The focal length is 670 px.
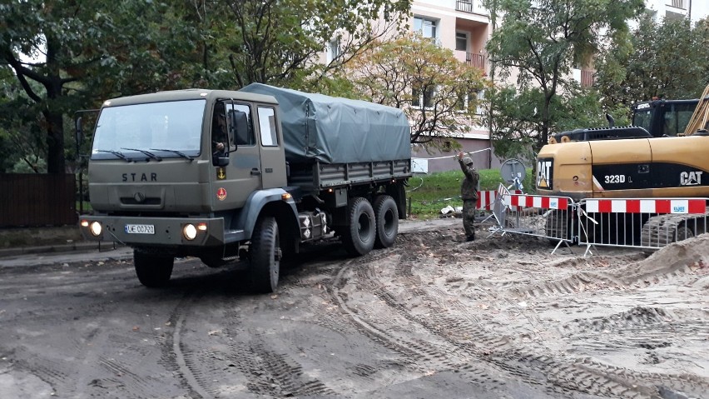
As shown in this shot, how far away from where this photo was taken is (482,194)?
16.5 m

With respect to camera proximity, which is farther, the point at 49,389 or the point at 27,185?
the point at 27,185

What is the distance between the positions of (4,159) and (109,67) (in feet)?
19.3

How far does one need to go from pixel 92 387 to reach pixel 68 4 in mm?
11776

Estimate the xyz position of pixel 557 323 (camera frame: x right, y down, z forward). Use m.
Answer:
(2.23, 1.37, 7.41)

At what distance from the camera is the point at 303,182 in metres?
11.1

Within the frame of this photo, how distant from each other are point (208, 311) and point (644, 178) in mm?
8464

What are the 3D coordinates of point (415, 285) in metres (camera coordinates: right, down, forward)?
(0.89, 1.24, 9.77)

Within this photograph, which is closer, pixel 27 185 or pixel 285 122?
pixel 285 122

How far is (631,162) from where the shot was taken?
41.1 ft

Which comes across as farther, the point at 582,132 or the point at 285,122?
the point at 582,132

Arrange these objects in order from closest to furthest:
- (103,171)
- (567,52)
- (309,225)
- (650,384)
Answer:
(650,384) < (103,171) < (309,225) < (567,52)

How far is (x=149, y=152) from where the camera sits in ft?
28.2

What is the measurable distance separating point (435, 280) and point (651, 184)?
5189 millimetres

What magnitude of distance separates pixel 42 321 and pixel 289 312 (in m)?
2.95

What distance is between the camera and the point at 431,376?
5836 mm

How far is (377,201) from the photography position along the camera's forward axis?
14023 millimetres

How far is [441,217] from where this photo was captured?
22.2 meters

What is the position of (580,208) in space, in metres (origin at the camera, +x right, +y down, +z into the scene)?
(4.17, 0.17, 12.41)

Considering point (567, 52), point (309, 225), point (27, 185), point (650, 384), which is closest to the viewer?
point (650, 384)

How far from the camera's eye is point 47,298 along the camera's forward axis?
31.3 ft

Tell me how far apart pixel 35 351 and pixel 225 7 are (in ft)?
36.5

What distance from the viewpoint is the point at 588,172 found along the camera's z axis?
41.4 feet
